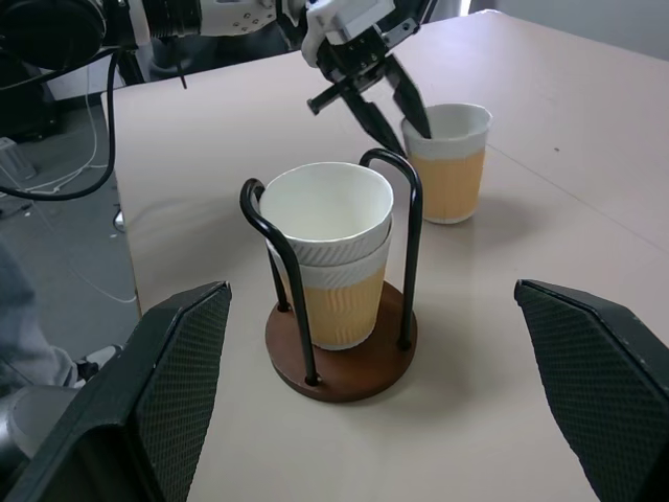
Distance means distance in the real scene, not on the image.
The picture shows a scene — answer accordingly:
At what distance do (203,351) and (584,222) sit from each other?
385mm

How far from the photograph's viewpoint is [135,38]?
1.117 feet

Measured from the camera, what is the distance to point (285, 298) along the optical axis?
0.296m

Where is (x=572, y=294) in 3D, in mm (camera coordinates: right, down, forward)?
(50, 8, 85)

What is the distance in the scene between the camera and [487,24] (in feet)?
2.755

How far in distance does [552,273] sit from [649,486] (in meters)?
0.290

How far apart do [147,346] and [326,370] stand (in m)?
0.206

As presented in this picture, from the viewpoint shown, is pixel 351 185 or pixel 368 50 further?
pixel 368 50

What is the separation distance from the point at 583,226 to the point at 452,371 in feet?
0.665

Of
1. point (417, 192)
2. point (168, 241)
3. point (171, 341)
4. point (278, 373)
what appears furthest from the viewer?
point (168, 241)

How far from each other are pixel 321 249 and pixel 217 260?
0.586 ft

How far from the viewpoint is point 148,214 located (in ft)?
1.361

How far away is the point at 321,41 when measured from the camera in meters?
0.313

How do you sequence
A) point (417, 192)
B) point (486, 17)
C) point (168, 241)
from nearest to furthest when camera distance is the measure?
point (417, 192)
point (168, 241)
point (486, 17)

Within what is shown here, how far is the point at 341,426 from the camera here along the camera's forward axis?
24.5 cm

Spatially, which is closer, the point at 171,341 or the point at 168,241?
the point at 171,341

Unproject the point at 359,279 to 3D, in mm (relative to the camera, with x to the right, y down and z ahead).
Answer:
(16, 14, 224)

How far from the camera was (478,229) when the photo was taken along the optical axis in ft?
1.207

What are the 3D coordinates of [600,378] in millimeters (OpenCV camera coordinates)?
(47, 22, 72)

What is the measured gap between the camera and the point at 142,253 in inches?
14.62

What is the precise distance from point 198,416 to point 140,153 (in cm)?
50.3

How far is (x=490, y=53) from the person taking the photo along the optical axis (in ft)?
2.325

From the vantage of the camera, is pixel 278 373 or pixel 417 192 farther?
pixel 278 373
